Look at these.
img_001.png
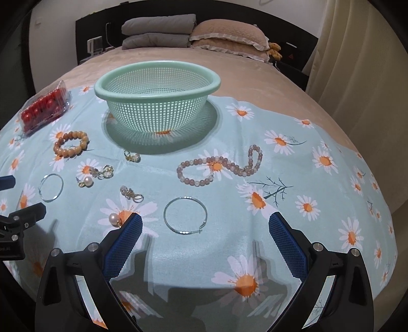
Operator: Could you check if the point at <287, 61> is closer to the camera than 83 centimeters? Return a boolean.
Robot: False
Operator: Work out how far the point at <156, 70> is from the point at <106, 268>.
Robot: 35.5 centimeters.
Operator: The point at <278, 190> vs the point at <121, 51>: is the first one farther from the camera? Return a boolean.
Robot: False
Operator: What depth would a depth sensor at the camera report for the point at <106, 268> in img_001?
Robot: 5.3 centimeters.
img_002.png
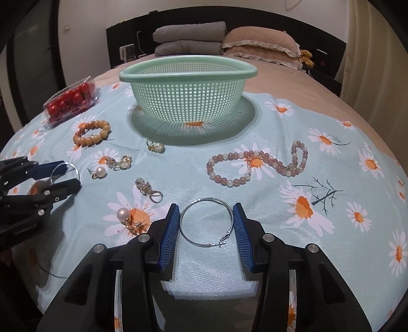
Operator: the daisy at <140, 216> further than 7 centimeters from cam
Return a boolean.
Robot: True
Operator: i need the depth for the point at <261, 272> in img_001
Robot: 12.4 centimeters.
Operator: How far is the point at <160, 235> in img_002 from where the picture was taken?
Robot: 8.2 centimeters.
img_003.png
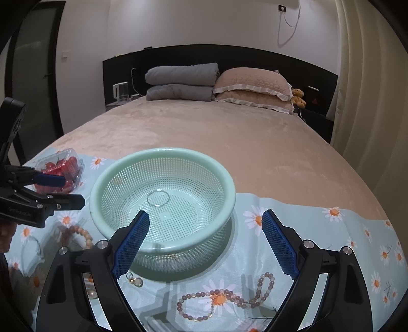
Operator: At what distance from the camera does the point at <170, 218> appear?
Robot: 25.3 centimeters.
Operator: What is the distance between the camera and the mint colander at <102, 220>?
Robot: 15.1 centimeters.
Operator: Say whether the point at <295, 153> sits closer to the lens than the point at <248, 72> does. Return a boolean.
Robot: True
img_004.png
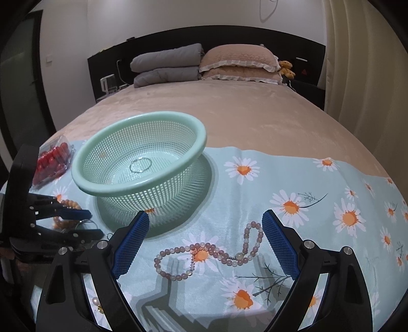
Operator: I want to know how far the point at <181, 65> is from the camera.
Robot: 108.5 centimeters.
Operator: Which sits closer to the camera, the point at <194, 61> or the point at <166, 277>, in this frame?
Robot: The point at <166, 277>.
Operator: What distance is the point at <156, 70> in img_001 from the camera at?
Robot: 28.3 centimeters.
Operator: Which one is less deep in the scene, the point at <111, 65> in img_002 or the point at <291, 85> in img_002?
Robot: The point at <291, 85> in img_002.
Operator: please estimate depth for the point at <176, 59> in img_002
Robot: 26.3 centimeters.
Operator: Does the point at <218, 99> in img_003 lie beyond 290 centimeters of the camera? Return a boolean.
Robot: False
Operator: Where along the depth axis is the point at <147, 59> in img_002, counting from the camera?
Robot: 93.9 centimeters.
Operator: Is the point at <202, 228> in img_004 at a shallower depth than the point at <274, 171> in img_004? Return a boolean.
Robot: True
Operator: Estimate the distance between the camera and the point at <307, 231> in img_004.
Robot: 15.6 centimeters.
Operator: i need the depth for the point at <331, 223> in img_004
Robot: 15.2 centimeters.
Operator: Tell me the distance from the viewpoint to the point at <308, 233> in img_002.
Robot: 10.0 centimeters.
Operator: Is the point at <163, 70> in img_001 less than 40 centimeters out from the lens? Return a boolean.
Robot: True
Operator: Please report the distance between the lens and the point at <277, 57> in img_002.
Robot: 93.5 centimeters.
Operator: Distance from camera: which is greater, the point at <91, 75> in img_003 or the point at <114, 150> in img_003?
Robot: The point at <91, 75> in img_003.
